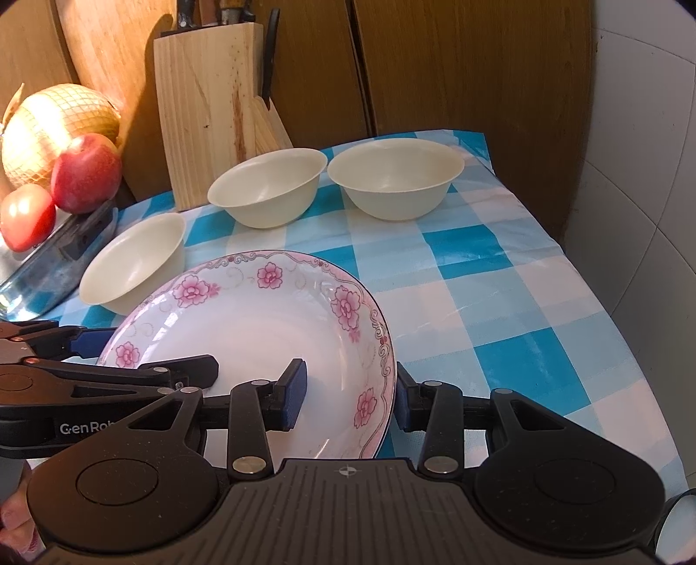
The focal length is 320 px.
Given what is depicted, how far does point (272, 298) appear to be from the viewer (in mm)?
178

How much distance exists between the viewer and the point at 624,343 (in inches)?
5.82

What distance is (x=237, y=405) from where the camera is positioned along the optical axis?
81 millimetres

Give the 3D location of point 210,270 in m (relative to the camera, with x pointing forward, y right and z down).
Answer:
(0.184, -0.082, -0.014)

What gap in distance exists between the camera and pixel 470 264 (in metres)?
0.217

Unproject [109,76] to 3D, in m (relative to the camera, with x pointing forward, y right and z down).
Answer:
(0.264, -0.309, -0.284)

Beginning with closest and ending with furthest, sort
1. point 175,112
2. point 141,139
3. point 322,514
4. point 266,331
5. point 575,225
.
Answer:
point 322,514 → point 266,331 → point 175,112 → point 141,139 → point 575,225

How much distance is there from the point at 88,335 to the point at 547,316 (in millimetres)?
287

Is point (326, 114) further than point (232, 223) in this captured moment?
Yes

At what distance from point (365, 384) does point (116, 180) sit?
1.018ft

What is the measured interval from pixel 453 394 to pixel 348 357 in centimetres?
6.5

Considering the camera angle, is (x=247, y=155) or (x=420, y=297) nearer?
(x=420, y=297)

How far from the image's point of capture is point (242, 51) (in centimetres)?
23.7

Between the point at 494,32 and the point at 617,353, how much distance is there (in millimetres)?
395

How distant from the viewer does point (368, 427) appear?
113 mm

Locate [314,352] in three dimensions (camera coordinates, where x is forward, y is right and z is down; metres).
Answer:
(0.156, -0.015, 0.028)

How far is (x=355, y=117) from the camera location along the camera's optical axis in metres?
0.374

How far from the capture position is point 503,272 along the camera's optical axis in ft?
0.679

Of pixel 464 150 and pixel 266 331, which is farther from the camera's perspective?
pixel 464 150

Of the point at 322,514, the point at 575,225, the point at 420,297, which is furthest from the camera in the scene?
the point at 575,225

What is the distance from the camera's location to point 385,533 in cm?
4.0

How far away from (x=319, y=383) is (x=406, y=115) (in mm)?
365

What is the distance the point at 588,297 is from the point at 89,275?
398 millimetres
